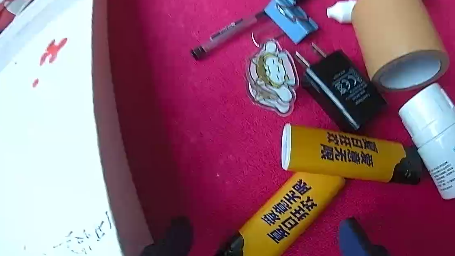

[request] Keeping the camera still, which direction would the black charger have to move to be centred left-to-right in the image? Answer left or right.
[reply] left
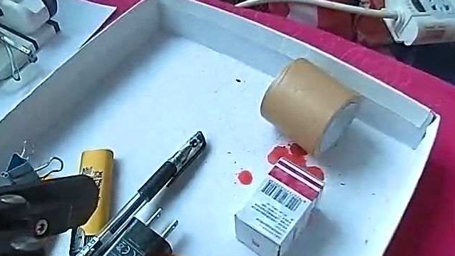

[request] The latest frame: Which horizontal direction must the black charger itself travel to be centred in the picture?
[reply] right
